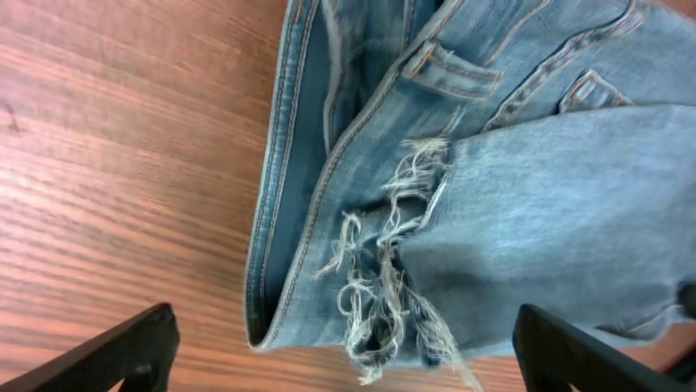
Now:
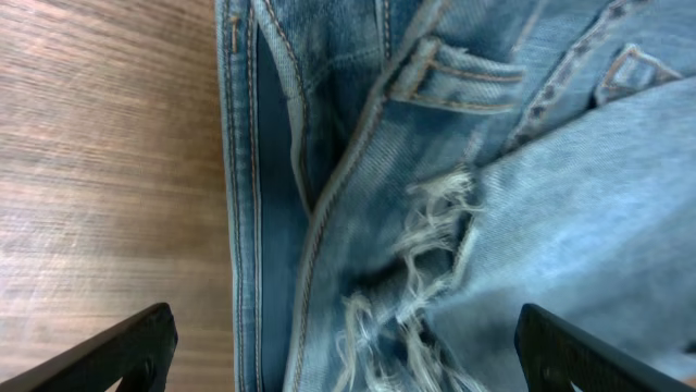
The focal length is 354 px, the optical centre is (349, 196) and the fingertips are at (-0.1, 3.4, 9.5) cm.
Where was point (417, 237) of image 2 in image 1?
[402, 184]
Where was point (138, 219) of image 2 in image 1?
[204, 132]
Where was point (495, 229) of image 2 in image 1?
[460, 187]
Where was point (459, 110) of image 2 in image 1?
[444, 91]
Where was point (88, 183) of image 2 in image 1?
[174, 97]
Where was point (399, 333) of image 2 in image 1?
[377, 255]
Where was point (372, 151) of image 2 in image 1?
[382, 109]
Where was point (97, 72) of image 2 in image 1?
[198, 18]
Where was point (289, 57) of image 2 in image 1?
[339, 35]
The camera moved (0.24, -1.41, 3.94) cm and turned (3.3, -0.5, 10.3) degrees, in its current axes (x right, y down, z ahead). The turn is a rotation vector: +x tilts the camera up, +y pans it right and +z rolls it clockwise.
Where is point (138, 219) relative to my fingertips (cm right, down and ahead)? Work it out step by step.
Same point in image 1: (204, 132)
Lens distortion: small
Corrected for the turn = (204, 132) rotated by (-3.3, 0.5, -10.3) degrees = (201, 179)
Shift in x = 201 − 138 = 63 px
Pixels from centre = 201 − 349 = -148 px
Depth = (focal length × move right − pixels from centre × move ahead) / shift = (354 × 0.24 − (-148) × 3.94) / 63 = (84.96 − (-583.12)) / 63 = 668.08 / 63 = 10.6 cm
Right of the camera = (x − centre x) × depth / focal length = (138 − 349) × 10.6 / 354 = -6.3 cm
Down from the camera = (y − centre y) × depth / focal length = (219 − 196) × 10.6 / 354 = 0.7 cm
From the fingertips = (right, down, depth) − fingertips = (-6.3, 0.7, 10.6) − (-0.1, 3.4, 9.5) = (-6.2, -2.7, 1.1) cm
Between the fingers? no
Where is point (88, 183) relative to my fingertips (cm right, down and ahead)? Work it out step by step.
Same point in image 1: (174, 97)
Lens distortion: small
Corrected for the turn = (174, 97) rotated by (-3.3, 0.5, -10.3) degrees = (167, 151)
Shift in x = 167 − 88 = 79 px
Pixels from centre = 167 − 349 = -182 px
Depth = (focal length × move right − pixels from centre × move ahead) / shift = (354 × 0.24 − (-182) × 3.94) / 79 = (84.96 − (-717.08)) / 79 = 802.04 / 79 = 10.2 cm
Right of the camera = (x − centre x) × depth / focal length = (88 − 349) × 10.2 / 354 = -7.5 cm
Down from the camera = (y − centre y) × depth / focal length = (183 − 196) × 10.2 / 354 = -0.4 cm
From the fingertips = (right, down, depth) − fingertips = (-7.5, -0.4, 10.2) − (-0.1, 3.4, 9.5) = (-7.4, -3.8, 0.7) cm
Between the fingers? no
